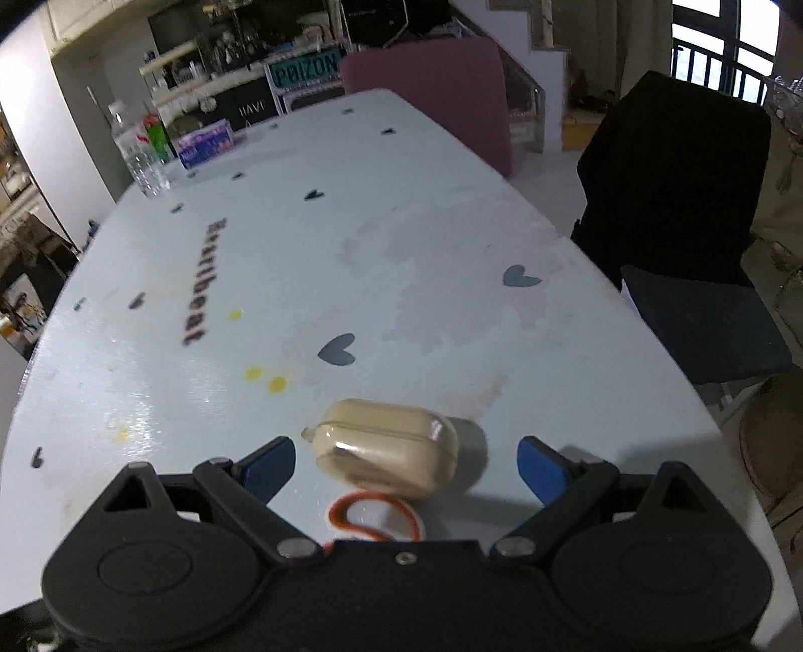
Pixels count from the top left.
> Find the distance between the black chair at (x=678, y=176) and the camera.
53.3cm
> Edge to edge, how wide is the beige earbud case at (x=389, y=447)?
4.5cm
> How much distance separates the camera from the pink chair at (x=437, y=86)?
127.5cm
